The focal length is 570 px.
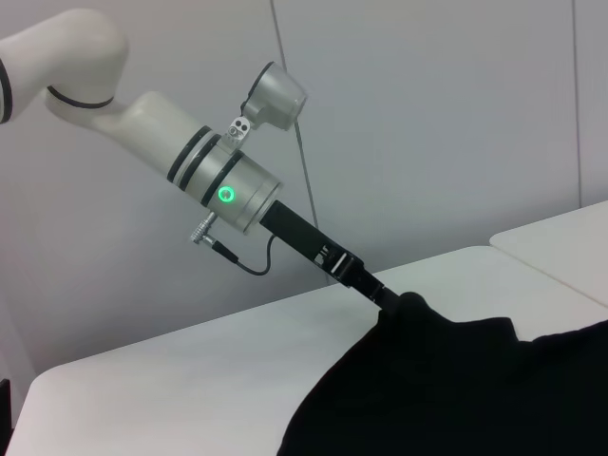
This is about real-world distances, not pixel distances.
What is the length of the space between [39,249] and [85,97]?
0.325 metres

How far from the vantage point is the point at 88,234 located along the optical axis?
0.715 meters

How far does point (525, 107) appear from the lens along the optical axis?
79.3cm

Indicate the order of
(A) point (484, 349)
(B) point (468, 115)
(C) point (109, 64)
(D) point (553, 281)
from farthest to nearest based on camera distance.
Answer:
(B) point (468, 115) → (D) point (553, 281) → (A) point (484, 349) → (C) point (109, 64)

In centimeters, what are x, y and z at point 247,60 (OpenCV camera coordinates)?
(-7.5, -20.5, 70.0)

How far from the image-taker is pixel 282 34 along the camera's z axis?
27.51 inches

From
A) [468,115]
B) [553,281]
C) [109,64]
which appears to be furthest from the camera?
[468,115]

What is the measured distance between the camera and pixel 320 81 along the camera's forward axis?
728 mm

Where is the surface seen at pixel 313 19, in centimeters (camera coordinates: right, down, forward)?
(0.4, -25.4, 70.0)

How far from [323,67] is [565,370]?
0.444 metres

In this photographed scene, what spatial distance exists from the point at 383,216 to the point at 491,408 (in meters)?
0.385

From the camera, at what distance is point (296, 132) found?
0.745 m

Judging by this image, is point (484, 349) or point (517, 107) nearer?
point (484, 349)

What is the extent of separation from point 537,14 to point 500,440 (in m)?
0.560

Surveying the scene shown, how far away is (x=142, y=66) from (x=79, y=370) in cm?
36.0

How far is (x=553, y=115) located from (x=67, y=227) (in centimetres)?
65.8

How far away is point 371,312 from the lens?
26.18 inches

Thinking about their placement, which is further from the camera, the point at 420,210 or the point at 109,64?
the point at 420,210

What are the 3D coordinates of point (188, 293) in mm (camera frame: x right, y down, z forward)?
(-162, 85, 770)

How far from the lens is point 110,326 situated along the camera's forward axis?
75.9 cm

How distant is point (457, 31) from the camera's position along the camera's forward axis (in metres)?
0.739

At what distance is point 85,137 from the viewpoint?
0.678 m
